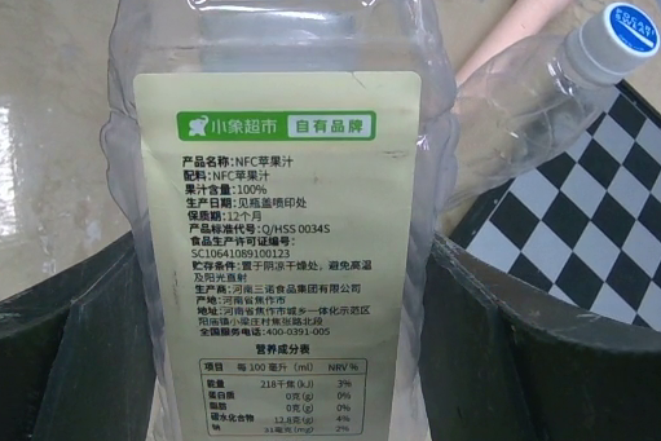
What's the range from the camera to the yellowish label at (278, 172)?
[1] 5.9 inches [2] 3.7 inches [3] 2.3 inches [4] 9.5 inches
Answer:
2
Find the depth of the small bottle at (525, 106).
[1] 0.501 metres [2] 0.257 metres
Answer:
2
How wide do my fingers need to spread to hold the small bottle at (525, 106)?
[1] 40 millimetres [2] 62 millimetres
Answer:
2
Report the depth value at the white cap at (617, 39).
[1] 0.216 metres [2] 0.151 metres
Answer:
1
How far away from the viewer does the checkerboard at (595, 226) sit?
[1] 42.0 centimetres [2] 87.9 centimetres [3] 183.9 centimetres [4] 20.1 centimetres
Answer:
1
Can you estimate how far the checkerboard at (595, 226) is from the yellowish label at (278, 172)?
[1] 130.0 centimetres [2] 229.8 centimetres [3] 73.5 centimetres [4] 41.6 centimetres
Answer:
4
